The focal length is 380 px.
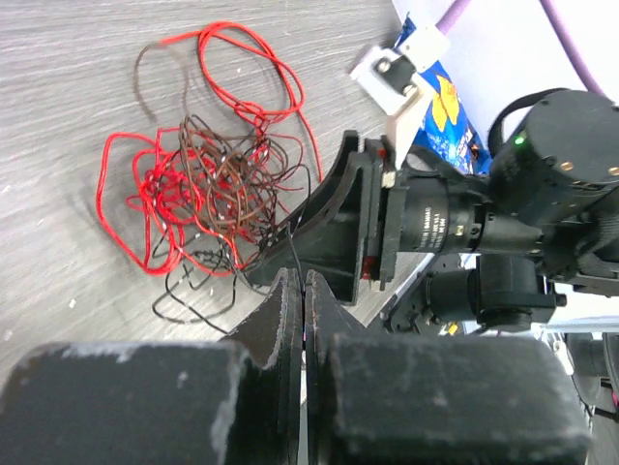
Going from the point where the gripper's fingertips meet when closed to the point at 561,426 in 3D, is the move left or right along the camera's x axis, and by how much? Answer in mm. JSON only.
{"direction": "right", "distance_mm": 23}

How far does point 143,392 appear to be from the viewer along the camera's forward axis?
3.1 centimetres

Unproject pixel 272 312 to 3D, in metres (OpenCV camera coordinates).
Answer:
(-0.010, 0.020, 0.099)

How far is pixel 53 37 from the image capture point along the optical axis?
0.256m

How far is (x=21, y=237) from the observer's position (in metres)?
0.222

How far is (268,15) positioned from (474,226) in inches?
12.39

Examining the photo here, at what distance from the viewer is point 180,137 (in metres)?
0.284

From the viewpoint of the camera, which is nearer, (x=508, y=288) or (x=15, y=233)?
(x=15, y=233)

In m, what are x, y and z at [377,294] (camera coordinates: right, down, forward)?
(0.076, 0.066, 0.427)

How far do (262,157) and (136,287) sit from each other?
0.518 feet

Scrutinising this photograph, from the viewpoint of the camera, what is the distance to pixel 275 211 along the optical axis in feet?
1.127

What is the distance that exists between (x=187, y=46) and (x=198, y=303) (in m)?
0.220

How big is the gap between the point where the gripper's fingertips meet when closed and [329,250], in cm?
10.8

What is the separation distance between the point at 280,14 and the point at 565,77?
1.420 ft

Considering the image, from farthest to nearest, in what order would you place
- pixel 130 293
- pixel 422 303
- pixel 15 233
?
pixel 422 303 > pixel 130 293 > pixel 15 233

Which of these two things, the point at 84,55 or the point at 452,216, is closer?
the point at 452,216

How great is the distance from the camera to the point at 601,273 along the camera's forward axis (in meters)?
0.239

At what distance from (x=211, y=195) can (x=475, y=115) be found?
544mm

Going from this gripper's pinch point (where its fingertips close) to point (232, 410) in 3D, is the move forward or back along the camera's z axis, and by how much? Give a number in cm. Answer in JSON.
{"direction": "back", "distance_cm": 11.2}

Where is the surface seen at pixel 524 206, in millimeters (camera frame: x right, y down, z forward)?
(124, -16, 218)

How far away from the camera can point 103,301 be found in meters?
0.243

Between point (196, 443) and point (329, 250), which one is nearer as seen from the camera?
point (196, 443)

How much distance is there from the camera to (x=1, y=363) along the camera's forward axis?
0.671 feet

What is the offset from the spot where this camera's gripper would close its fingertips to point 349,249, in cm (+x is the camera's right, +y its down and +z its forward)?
(2.9, -0.8, 10.4)

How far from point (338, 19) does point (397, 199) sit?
36.3cm

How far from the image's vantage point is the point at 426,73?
0.529m

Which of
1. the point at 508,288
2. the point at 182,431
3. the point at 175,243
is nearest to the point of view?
the point at 182,431
